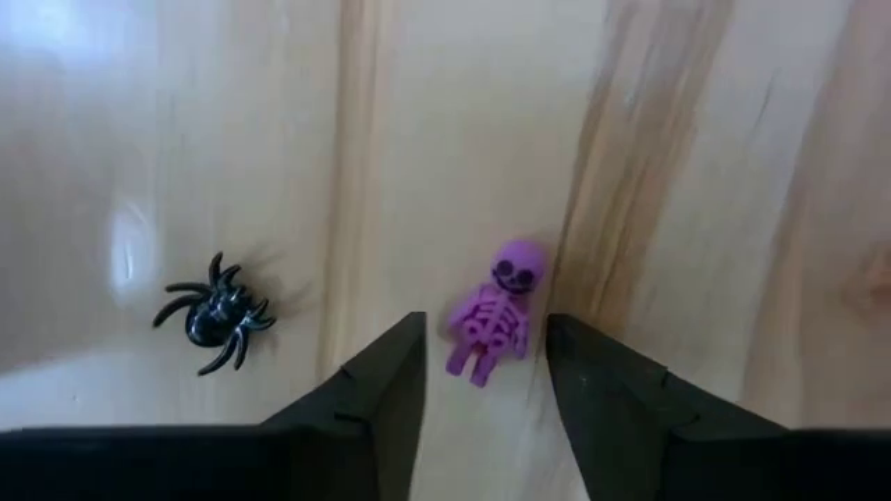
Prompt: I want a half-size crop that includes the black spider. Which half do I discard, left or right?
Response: right

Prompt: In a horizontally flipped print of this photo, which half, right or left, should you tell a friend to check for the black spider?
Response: right

